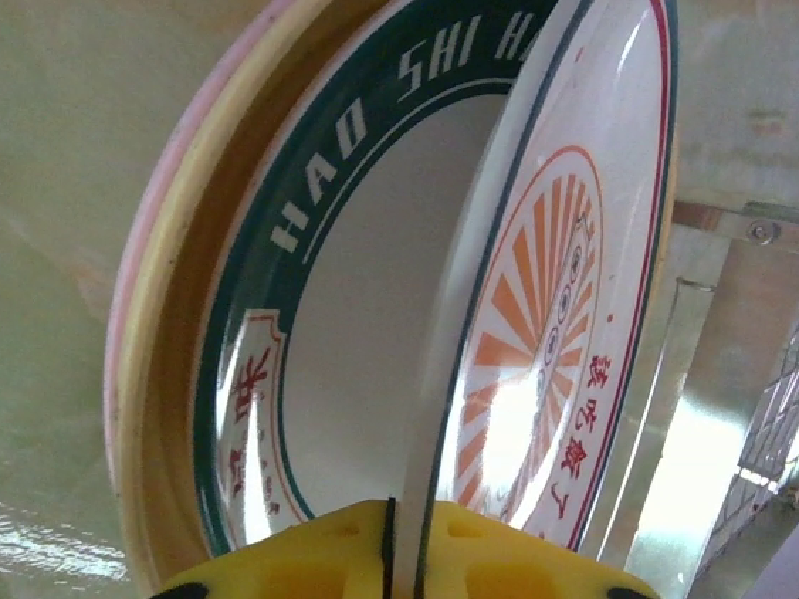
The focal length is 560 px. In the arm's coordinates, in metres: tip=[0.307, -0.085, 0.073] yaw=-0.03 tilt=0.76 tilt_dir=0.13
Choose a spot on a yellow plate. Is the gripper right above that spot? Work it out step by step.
Yellow plate: pixel (163, 378)
Going straight down, the gripper lands at: (289, 409)
Offset right in the image ~ -0.030 m
Offset up in the image ~ 0.024 m
Image right, in the arm's axes = (cos(yaw), sin(yaw)) = (cos(-0.03), sin(-0.03)) = (1.000, -0.030)
Image up, in the arm's axes = (-sin(yaw), cos(yaw)) = (0.030, 1.000)
Move = offset right * image right + offset up * image up = -0.030 * (1.000, -0.030) + 0.024 * (0.030, 1.000) = (-0.029, 0.025) m
Target = tip + move = (0.307, -0.085) + (-0.029, 0.025) = (0.278, -0.060) m
Length of the move = sqrt((-0.029)**2 + 0.025**2) = 0.038 m
Lined up (within 0.02 m)? 0.038 >= 0.02, so no
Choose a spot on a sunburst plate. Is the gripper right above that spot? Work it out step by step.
Sunburst plate: pixel (555, 337)
Going straight down, the gripper lands at: (289, 409)
Offset right in the image ~ 0.081 m
Offset up in the image ~ -0.003 m
Image right, in the arm's axes = (cos(yaw), sin(yaw)) = (cos(-0.03), sin(-0.03)) = (1.000, -0.030)
Image up, in the arm's axes = (-sin(yaw), cos(yaw)) = (0.030, 1.000)
Move = offset right * image right + offset up * image up = 0.081 * (1.000, -0.030) + (-0.003) * (0.030, 1.000) = (0.081, -0.005) m
Target = tip + move = (0.307, -0.085) + (0.081, -0.005) = (0.388, -0.090) m
Length of the move = sqrt(0.081**2 + (-0.005)**2) = 0.081 m
Lined up (within 0.02 m)? 0.081 >= 0.02, so no
